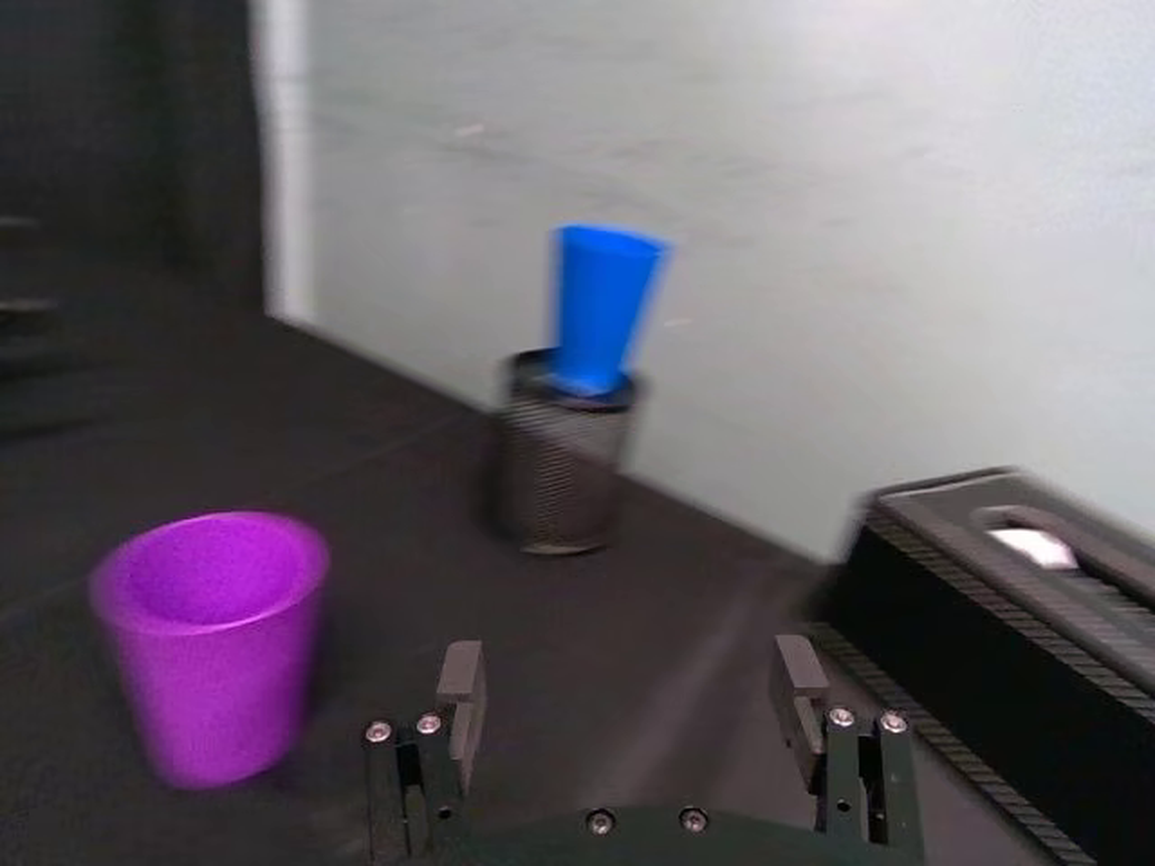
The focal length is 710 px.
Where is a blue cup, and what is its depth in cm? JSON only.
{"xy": [607, 266], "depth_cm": 37.1}
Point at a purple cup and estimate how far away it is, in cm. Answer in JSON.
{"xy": [206, 603], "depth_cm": 27.3}
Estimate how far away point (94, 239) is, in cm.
82.6
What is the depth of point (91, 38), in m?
0.762
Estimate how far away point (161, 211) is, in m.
0.884
